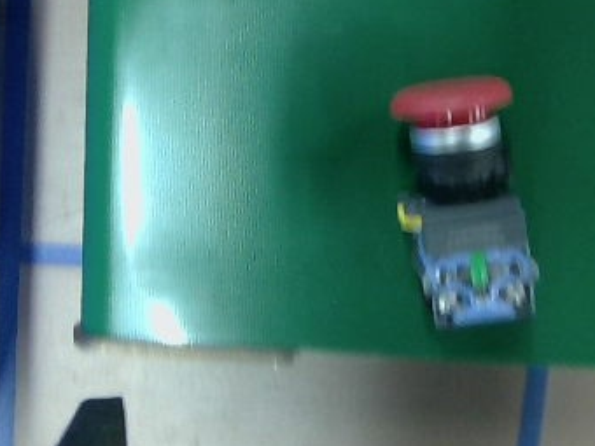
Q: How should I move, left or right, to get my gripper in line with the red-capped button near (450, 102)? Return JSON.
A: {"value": "right"}
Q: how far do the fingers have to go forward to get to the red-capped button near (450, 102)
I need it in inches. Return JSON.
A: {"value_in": 4.7}
